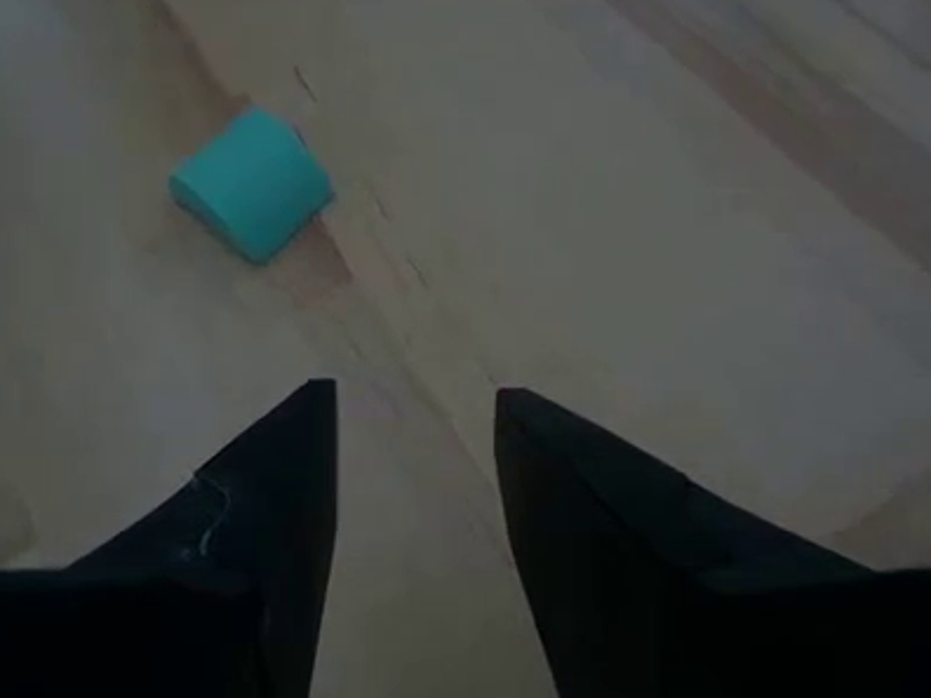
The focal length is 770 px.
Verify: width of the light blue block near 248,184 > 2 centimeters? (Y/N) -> Y
